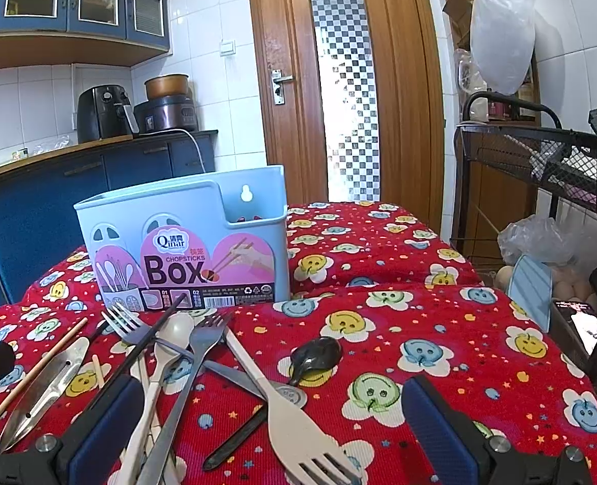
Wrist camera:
depth of the black spoon near column 306, row 363
Measure in millimeters.
177
Relative to the pale wooden fork near column 286, row 419, how far back does the white spoon near column 154, row 383 sit? Measure in millimeters.
24
Camera-to-steel fork near column 179, row 394 range? Measure in millimeters.
156
Give the depth of the point at column 167, row 265 relative to the camera. Measure in millimeters.
242
What's the length of the vector from the pale wooden fork near column 286, row 419 to the black spoon near column 306, row 363? Measure in millimeters.
49
Can you tell me which is farther away, the point at column 513, row 389 or the point at column 127, row 314?
point at column 127, row 314
